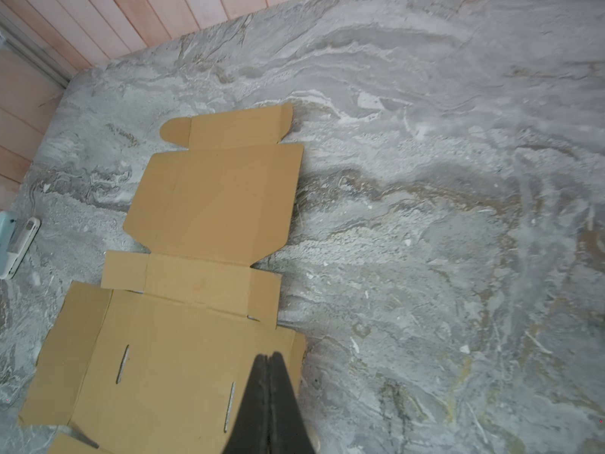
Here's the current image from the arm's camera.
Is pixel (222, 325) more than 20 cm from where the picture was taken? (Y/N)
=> Y
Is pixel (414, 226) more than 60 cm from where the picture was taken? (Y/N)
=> N
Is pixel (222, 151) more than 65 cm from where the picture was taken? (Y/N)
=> N
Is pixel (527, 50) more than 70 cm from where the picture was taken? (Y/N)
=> N
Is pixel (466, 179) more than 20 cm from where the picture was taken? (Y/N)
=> Y
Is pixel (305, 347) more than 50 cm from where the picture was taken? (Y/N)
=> N
